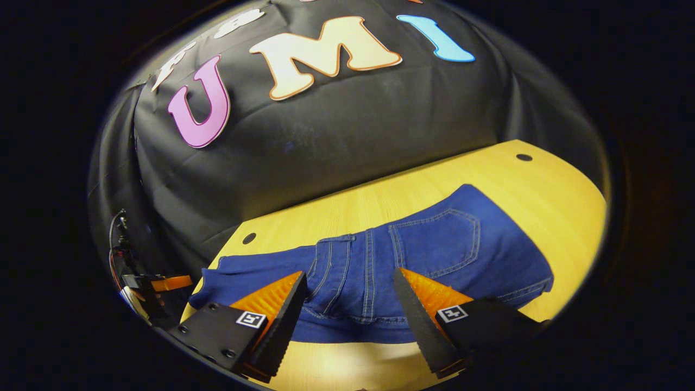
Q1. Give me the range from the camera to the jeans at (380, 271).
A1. 19.4 cm

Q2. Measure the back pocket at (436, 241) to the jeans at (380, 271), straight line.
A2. 8.6 cm

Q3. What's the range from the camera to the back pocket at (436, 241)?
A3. 20.1 cm

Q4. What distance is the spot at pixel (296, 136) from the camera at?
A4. 40.5 cm

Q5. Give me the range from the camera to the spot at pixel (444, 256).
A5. 17.6 cm

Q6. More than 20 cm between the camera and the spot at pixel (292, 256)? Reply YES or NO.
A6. YES

